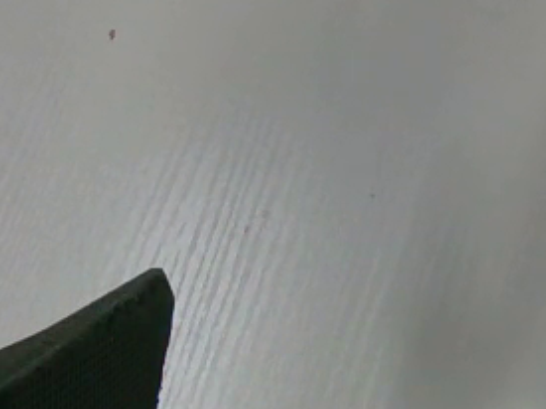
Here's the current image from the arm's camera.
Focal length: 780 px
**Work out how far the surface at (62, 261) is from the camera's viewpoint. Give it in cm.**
27.2 cm

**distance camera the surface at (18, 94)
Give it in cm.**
28.1 cm

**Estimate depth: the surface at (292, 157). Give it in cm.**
25.8 cm

